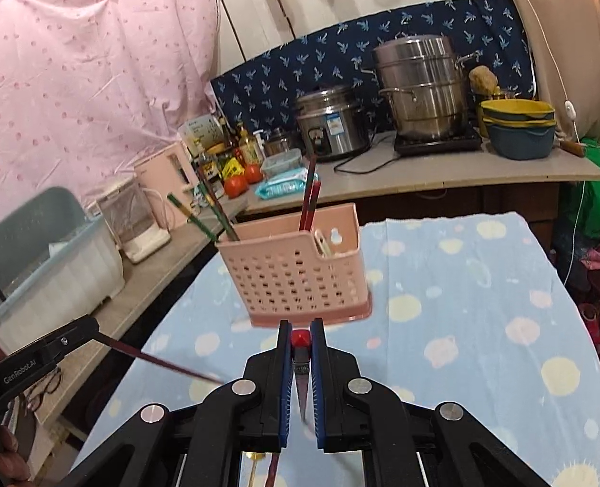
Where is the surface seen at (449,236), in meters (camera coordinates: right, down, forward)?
(0.269, -0.014, 0.487)

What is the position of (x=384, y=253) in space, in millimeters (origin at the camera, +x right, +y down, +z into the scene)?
(148, 18, 506)

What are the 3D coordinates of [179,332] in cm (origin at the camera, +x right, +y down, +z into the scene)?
(-21.3, 15.5, 47.5)

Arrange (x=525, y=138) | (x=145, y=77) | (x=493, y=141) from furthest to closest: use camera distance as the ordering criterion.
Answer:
1. (x=145, y=77)
2. (x=493, y=141)
3. (x=525, y=138)

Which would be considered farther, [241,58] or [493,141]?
[241,58]

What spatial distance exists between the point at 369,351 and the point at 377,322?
5.0 cm

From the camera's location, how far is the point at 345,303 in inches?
15.25

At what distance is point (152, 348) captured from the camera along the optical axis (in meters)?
0.457

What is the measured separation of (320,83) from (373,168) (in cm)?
56.8

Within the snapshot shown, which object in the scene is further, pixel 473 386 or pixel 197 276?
pixel 197 276

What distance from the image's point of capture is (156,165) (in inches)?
31.33

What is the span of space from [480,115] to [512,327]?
0.835m

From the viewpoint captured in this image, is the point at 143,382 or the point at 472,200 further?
the point at 472,200

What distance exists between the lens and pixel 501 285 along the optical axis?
0.348m

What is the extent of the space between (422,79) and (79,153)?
3.495ft

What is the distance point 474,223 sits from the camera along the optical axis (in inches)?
19.47

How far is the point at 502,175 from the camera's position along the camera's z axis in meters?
0.578

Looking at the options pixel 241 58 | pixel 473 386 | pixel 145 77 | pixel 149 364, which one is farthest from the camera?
pixel 241 58

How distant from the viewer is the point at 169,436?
56mm

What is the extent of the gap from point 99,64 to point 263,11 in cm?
80.3

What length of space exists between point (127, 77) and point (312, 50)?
30.16 inches

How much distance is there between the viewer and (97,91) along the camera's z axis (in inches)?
29.56

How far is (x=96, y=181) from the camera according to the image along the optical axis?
2.585ft
